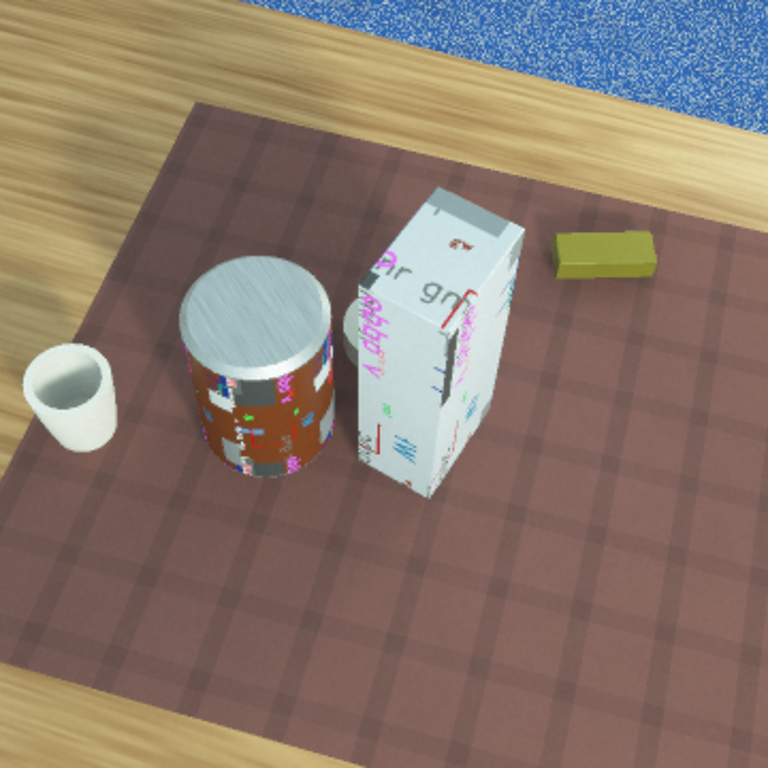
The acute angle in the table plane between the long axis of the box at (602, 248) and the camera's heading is 85°.
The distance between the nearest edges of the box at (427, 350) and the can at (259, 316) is 1.9 centimeters.
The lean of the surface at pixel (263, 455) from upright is 0°.
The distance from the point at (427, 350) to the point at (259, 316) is 9.4 centimeters.
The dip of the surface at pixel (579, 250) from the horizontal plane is 0°.
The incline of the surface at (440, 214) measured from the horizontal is 0°.
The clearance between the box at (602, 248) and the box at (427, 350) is 10.5 centimeters.
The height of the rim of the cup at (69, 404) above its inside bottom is 4.0 centimeters.
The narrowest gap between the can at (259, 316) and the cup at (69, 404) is 4.3 centimeters.
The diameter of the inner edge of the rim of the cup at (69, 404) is 3.6 centimeters.
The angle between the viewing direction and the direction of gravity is 31°.
